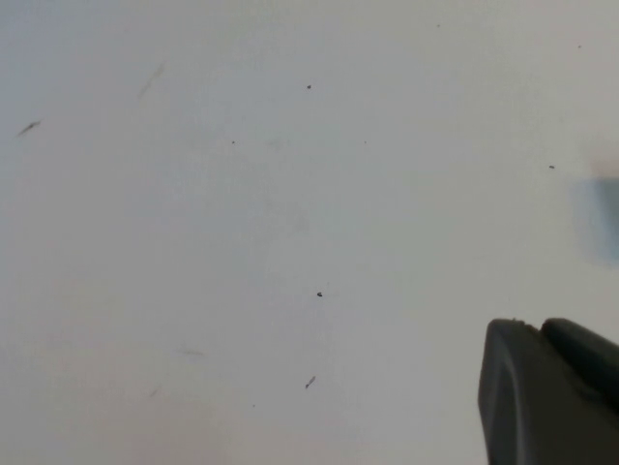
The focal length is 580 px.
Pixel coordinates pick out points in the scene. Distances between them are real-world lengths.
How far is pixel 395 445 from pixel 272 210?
6.31 inches

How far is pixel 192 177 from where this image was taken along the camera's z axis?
1.245 feet

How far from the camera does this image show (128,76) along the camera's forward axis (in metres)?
0.481

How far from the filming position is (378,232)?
0.326 metres

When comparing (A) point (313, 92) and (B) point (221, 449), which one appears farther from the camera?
(A) point (313, 92)

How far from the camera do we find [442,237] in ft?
1.044

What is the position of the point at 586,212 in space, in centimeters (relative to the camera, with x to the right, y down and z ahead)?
(15.2, -1.5, 32.0)

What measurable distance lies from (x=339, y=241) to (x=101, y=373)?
0.139 m

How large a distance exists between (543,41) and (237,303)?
33.4 centimetres

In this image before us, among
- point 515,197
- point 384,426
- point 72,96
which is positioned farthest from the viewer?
point 72,96

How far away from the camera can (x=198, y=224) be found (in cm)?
34.6

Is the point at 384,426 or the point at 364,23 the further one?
the point at 364,23

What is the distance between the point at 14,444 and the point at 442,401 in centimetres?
18.4

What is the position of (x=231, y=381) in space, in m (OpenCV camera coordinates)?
(-0.034, 0.064, 0.265)

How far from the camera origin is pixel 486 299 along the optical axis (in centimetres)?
28.4

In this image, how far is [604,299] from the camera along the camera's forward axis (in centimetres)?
27.6

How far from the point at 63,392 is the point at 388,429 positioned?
0.148 metres

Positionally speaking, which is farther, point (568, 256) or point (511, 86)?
point (511, 86)

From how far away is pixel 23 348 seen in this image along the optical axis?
292mm

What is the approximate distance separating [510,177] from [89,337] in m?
0.251

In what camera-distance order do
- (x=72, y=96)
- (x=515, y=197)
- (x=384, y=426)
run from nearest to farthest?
(x=384, y=426) → (x=515, y=197) → (x=72, y=96)

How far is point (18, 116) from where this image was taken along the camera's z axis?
447mm

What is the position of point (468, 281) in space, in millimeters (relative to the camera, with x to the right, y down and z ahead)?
(82, 21, 294)
